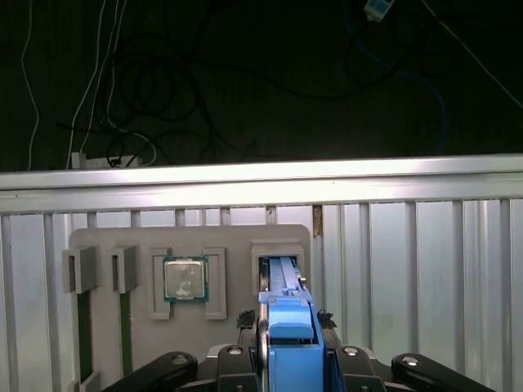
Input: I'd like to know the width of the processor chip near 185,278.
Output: 36 mm
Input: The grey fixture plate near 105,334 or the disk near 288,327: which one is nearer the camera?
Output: the disk
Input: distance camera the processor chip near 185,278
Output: 262 mm
